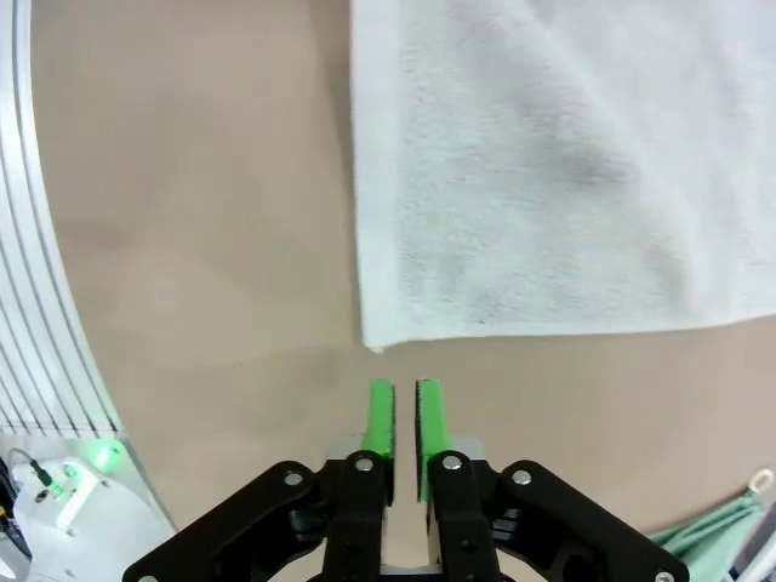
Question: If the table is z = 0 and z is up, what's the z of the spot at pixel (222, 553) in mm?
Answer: 122

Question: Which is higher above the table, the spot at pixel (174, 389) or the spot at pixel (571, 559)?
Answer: spot at pixel (571, 559)

